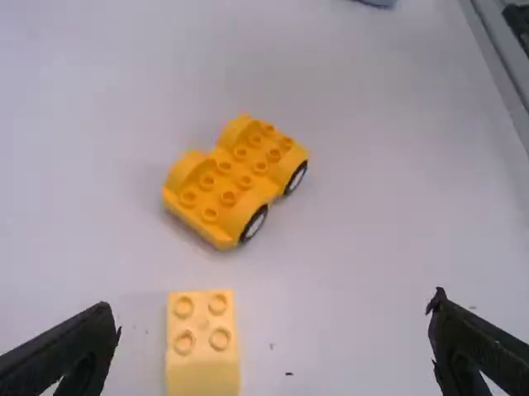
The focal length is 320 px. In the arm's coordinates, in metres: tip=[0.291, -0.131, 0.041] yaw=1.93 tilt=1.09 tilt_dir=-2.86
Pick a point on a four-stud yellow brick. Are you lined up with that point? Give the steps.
Four-stud yellow brick: pixel (202, 341)
Spot straight below the gripper: (249, 365)
Gap right in the picture ~ -0.023 m
Gap up in the picture ~ 0.007 m
Picture right, in the arm's axes = (cos(yaw), sin(yaw)) = (cos(1.93), sin(1.93)) = (-0.352, 0.936)
Picture up, in the arm's axes = (-sin(yaw), cos(yaw)) = (-0.936, -0.352)
Move = gap right * picture right + gap up * picture up = -0.023 * (-0.352, 0.936) + 0.007 * (-0.936, -0.352) = (0.002, -0.024) m
New position = tip + move = (0.291, -0.131) + (0.002, -0.024) = (0.293, -0.155) m
Distance to move = sqrt(0.002**2 + (-0.024)**2) = 0.024 m
Lined up (within 0.02 m)? 0.024 >= 0.02, so no
